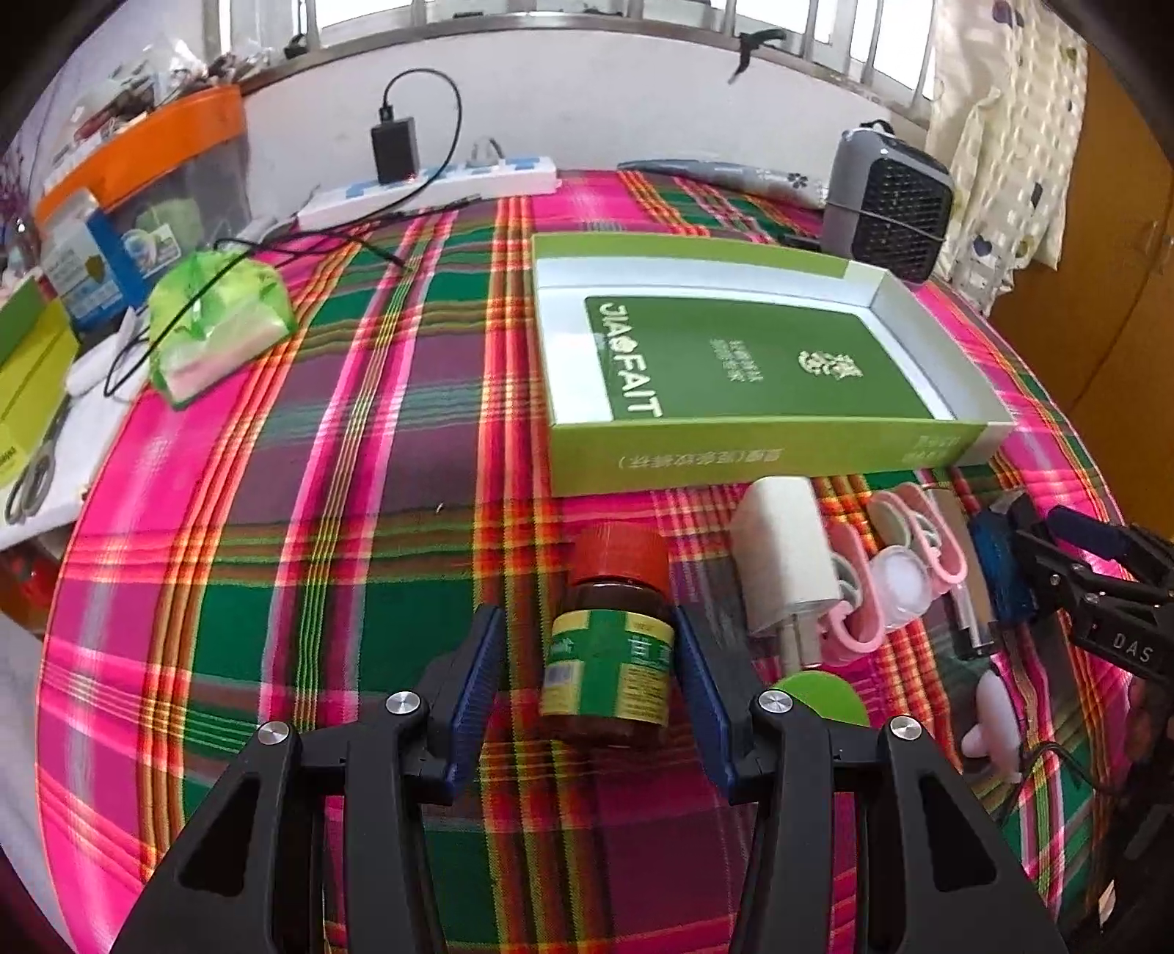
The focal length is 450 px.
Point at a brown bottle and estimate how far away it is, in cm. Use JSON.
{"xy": [609, 654], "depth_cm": 9.9}
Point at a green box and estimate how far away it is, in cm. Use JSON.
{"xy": [695, 359], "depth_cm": 20.1}
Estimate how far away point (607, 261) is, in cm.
22.3
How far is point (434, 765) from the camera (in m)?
0.066
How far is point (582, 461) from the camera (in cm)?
14.0
